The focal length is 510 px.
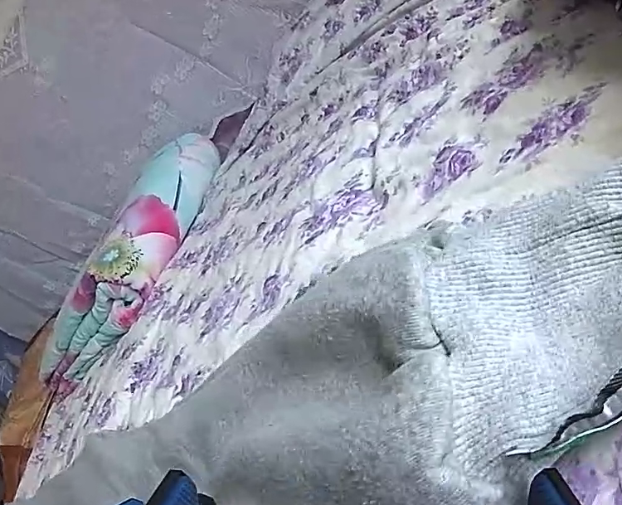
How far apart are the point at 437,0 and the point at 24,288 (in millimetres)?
1241

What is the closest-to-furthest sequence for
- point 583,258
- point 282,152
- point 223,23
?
point 583,258
point 282,152
point 223,23

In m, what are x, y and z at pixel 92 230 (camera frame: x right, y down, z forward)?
(-0.542, -0.070, 1.192)

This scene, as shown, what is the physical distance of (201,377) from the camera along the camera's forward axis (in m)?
0.378

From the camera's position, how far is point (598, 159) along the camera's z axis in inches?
6.99

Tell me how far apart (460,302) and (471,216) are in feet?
0.347

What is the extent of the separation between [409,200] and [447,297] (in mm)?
171

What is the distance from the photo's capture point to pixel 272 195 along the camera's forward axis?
1.948ft

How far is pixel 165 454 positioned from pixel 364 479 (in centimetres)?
20.2

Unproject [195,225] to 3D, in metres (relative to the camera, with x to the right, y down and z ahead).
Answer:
(-0.200, -0.051, 0.872)

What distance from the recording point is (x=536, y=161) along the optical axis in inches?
8.42

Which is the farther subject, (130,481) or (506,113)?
(130,481)

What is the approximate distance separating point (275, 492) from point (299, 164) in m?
0.465

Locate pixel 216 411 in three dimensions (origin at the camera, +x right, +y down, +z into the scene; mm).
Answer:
(-48, 77, 241)

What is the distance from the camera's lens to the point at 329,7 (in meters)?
0.759

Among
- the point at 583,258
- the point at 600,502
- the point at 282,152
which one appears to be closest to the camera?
the point at 600,502

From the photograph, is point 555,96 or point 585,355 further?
point 555,96

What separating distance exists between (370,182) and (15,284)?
1259 mm

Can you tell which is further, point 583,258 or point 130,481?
point 130,481

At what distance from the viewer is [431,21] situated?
57.5cm

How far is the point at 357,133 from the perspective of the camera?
48.5 cm

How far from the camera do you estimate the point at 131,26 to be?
90.5cm

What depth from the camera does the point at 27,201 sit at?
1.129 meters
